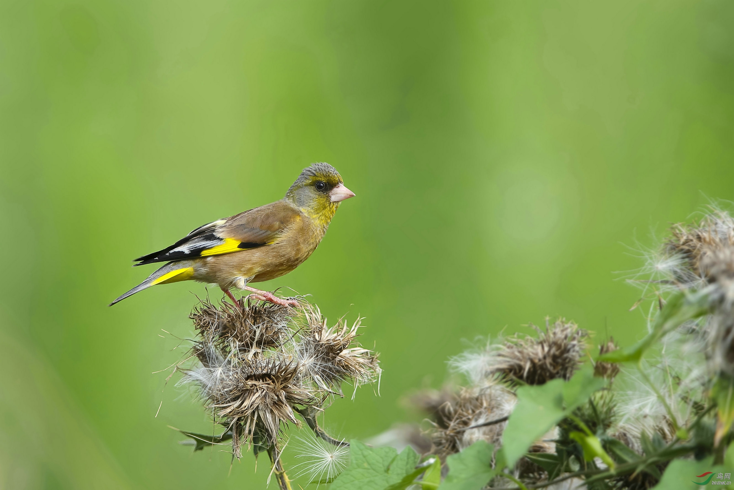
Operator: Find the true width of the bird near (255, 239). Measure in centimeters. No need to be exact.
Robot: 5cm
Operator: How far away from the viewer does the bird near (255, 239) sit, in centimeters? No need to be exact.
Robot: 34cm
